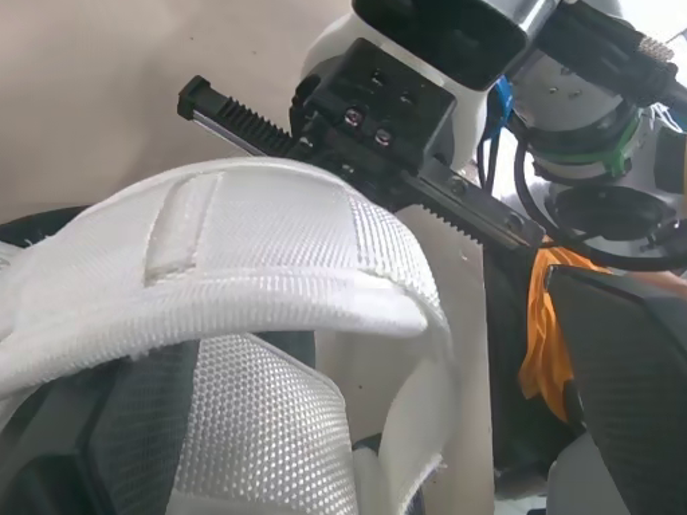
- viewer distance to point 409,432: 4.2 in.
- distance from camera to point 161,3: 8.9 in.
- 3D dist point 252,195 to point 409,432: 2.4 in.
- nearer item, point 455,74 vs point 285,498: Point 285,498.
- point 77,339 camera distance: 2.3 in.
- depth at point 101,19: 7.7 in.
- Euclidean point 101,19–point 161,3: 1.6 in.
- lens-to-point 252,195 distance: 3.1 in.
